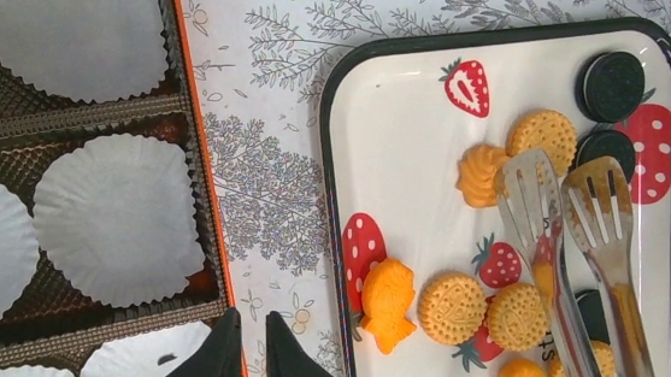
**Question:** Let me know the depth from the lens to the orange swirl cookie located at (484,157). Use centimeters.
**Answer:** 33.3 cm

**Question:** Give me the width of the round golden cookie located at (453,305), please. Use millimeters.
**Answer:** 48 mm

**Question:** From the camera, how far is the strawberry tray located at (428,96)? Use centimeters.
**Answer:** 32.7 cm

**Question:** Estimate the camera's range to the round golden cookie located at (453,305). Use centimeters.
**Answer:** 34.1 cm

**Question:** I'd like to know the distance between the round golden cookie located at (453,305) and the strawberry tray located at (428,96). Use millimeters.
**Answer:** 136 mm

